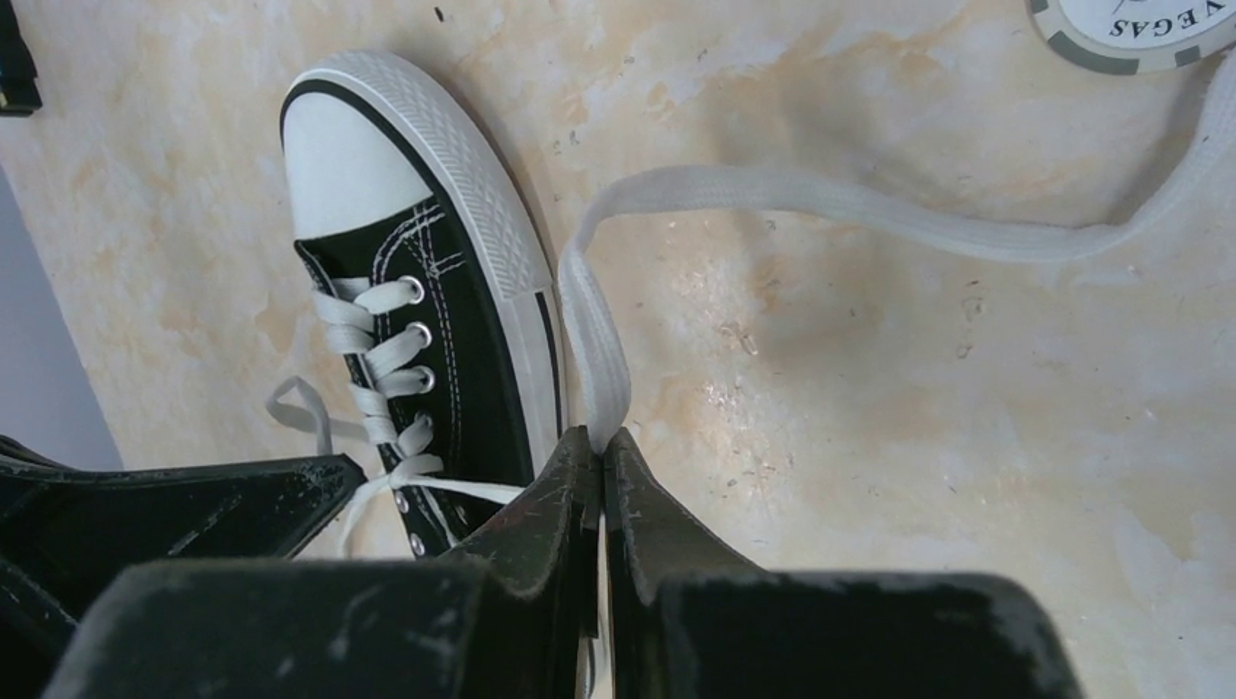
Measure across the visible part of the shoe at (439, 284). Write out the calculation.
True size ≈ 7.3 cm
Edge pixels: (329, 326), (540, 246)
Size in the image = √((540 − 329)² + (326 − 246)²) = 226 px
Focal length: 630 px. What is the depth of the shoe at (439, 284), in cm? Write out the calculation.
Depth = focal length × true size ÷ size in the image = 630 × 7.3 ÷ 226 = 20.3 cm
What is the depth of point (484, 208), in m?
0.19
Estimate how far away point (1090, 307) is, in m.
0.13
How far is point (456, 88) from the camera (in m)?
0.21
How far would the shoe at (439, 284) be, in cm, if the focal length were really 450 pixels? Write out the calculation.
Depth = focal length × true size ÷ size in the image = 450 × 7.3 ÷ 226 = 14.5 cm
